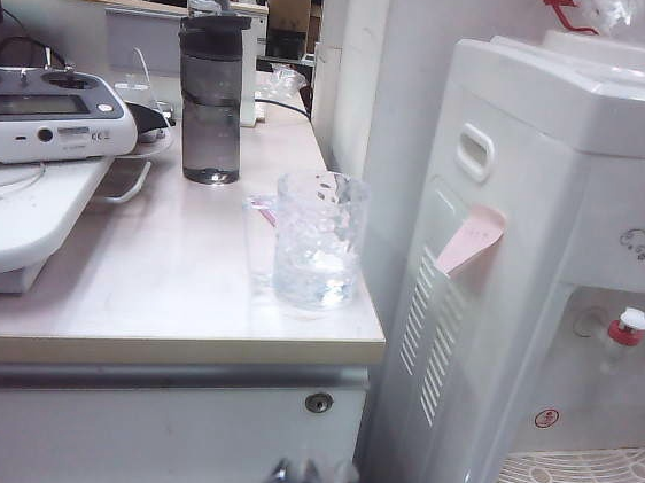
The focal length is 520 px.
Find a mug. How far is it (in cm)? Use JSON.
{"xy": [317, 243], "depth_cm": 42.4}
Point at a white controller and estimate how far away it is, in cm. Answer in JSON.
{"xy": [41, 110], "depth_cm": 47.6}
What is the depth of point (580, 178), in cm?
37.0
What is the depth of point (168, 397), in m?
0.425
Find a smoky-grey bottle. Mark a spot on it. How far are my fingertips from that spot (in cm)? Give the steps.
Where the fingertips would meet: pixel (292, 475), depth ≈ 9.5 cm
Smoky-grey bottle: pixel (211, 99), depth ≈ 61.1 cm
Forward = object depth − fingertip depth = 61.1 − 9.5 = 51.6 cm
Right of the fingertips ≈ -14.5 cm
Down from the fingertips ≈ -23.4 cm
Straight-line distance = √(forward² + right² + down²) = √(51.6² + (-14.5)² + (-23.4)²) = 58.5 cm
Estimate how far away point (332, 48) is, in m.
0.921
